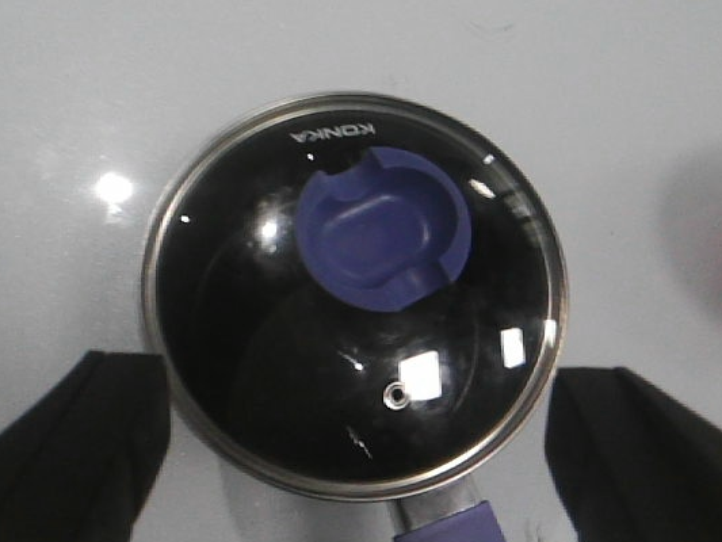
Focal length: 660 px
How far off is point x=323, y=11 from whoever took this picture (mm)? 421
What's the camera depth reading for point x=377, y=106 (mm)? 295
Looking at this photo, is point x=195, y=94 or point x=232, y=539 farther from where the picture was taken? point x=195, y=94
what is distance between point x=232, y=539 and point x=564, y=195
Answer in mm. 261
